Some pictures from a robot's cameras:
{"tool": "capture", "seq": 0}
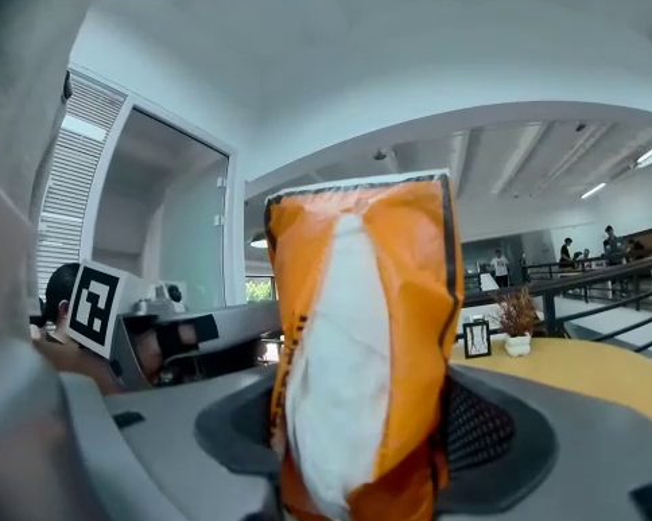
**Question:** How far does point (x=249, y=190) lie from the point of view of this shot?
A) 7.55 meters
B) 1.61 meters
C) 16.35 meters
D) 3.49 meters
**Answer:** B)

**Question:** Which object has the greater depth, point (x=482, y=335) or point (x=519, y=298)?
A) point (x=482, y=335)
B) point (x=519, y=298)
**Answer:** A)

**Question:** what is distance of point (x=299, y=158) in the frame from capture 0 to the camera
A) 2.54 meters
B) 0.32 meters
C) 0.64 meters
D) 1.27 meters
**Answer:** D)

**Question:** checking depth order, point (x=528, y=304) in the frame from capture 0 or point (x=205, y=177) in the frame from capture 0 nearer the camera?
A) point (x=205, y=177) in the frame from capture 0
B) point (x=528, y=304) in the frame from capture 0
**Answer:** B)

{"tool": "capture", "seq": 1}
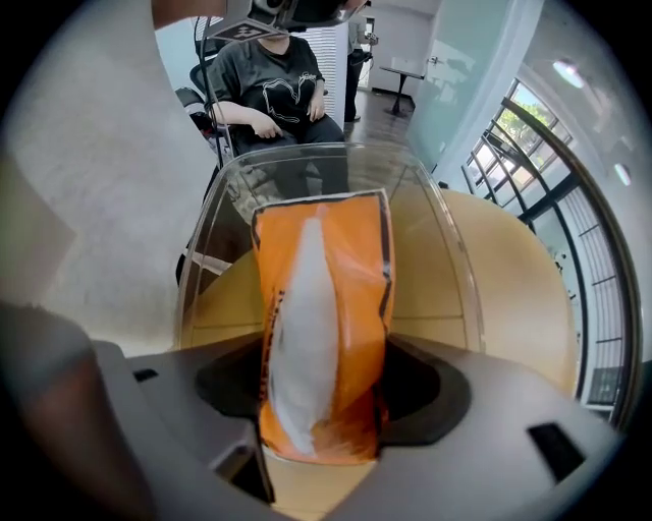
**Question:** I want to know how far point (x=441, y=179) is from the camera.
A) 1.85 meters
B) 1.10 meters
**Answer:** B)

